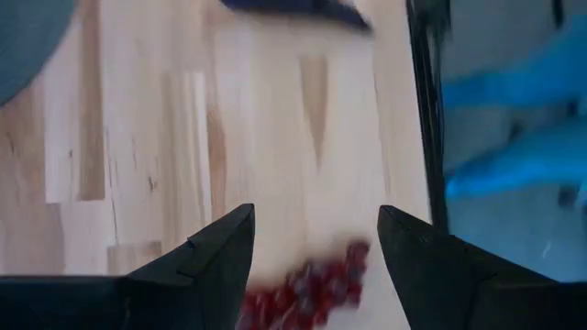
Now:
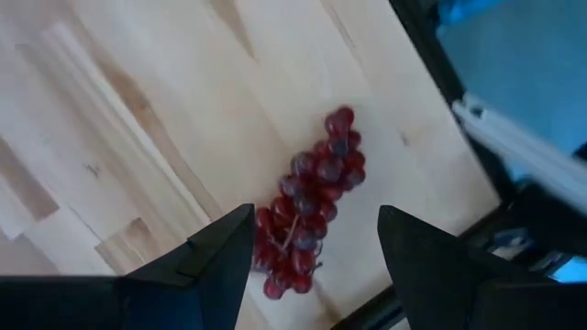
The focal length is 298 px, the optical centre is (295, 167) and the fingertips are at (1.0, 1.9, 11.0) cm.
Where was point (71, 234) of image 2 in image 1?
[97, 226]
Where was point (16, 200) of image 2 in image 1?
[76, 174]
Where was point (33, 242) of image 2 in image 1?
[61, 216]
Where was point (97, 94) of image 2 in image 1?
[193, 130]
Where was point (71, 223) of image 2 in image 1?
[104, 216]
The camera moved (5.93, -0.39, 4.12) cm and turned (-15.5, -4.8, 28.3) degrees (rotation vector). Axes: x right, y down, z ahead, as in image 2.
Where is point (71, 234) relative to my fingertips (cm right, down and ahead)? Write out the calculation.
Match in image 1: (97, 226)
Lens distortion: small
With the camera's turn undone = (97, 226) rotated by (15.5, 4.8, -28.3) degrees = (167, 220)
Parallax in x = 167 - 71 = 96 px
Pixels from centre = 167 - 295 = -128 px
Depth = (focal length * move right - pixels from centre * move ahead) / parallax = (298 * 5.93 - (-128) * 4.12) / 96 = (1767.14 - (-527.36)) / 96 = 2294.5 / 96 = 23.9 cm
Right of the camera ~ -18.2 cm
Down from the camera ~ 5.4 cm
From the fingertips = (right, down, depth) - fingertips = (-18.2, 5.4, 23.9) - (1.0, 1.9, 11.0) = (-19.2, 3.5, 12.9) cm
Between the fingers? no
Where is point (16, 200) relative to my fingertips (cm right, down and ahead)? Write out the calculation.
Match in image 1: (76, 174)
Lens distortion: small
With the camera's turn undone = (76, 174) rotated by (15.5, 4.8, -28.3) degrees = (123, 189)
Parallax in x = 123 - 16 = 107 px
Pixels from centre = 123 - 295 = -172 px
Depth = (focal length * move right - pixels from centre * move ahead) / parallax = (298 * 5.93 - (-172) * 4.12) / 107 = (1767.14 - (-708.64)) / 107 = 2475.78 / 107 = 23.1 cm
Right of the camera ~ -22.0 cm
Down from the camera ~ 2.6 cm
From the fingertips = (right, down, depth) - fingertips = (-22.0, 2.6, 23.1) - (1.0, 1.9, 11.0) = (-23.0, 0.7, 12.1) cm
Between the fingers? no
